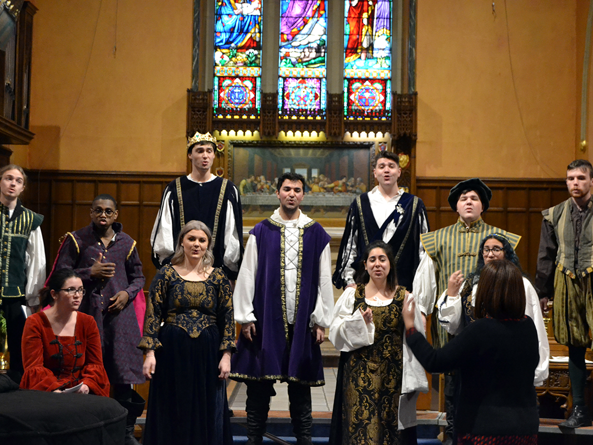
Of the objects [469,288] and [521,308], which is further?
[469,288]

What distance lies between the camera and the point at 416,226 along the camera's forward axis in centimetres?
371

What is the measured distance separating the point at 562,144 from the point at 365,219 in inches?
260

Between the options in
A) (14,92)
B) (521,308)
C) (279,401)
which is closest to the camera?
(521,308)

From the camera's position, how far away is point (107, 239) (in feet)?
12.7

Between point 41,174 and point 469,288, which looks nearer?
point 469,288

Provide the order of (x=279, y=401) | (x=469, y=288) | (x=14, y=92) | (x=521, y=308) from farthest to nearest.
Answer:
(x=14, y=92) > (x=279, y=401) > (x=469, y=288) > (x=521, y=308)

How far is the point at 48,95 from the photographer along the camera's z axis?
374 inches

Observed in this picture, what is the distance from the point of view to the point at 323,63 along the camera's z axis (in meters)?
9.63

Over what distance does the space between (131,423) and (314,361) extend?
1.05 m

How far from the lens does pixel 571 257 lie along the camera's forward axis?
3744mm

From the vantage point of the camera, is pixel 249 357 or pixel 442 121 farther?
pixel 442 121

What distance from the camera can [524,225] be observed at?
9292 millimetres

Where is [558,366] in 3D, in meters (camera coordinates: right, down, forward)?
(1.69, 0.93, 4.44)

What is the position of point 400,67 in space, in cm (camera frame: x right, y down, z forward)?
(144, -214, 954)

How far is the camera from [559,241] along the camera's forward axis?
381 centimetres

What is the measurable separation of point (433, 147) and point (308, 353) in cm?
646

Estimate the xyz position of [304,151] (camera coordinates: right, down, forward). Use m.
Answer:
(0.11, -0.98, 9.48)

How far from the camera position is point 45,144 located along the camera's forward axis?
9.48m

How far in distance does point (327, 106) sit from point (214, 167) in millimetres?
1757

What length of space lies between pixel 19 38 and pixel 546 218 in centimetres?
740

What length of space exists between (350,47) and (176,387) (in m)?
7.42

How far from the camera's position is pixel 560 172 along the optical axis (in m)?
9.38
